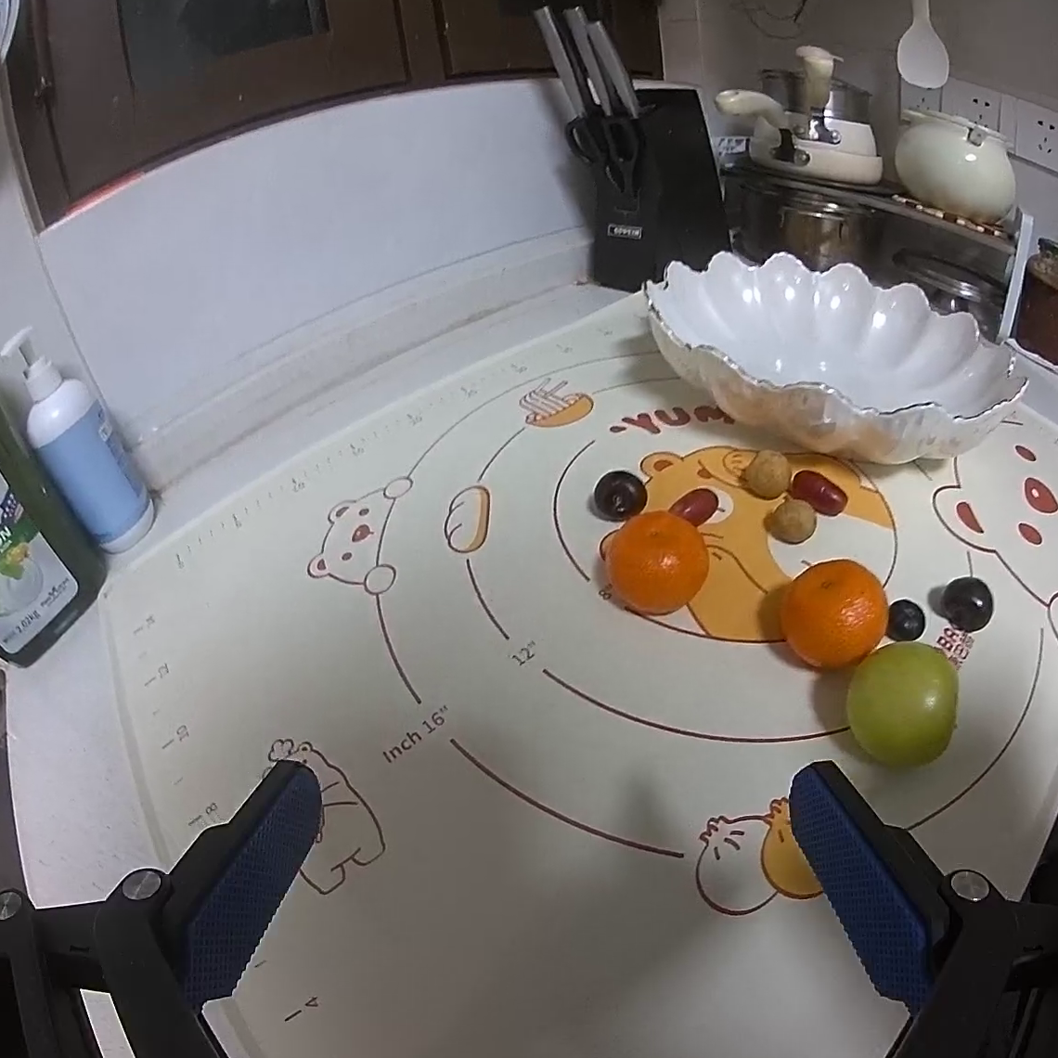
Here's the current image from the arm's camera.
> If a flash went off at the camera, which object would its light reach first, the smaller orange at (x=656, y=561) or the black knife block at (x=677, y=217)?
the smaller orange
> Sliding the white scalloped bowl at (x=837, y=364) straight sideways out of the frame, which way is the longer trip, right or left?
left
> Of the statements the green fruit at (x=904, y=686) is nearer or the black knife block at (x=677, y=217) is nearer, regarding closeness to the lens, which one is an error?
the black knife block is nearer
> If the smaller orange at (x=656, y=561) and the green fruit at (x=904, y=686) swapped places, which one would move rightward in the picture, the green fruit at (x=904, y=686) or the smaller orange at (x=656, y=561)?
the smaller orange
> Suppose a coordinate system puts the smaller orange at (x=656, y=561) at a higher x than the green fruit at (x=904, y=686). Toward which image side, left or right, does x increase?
left
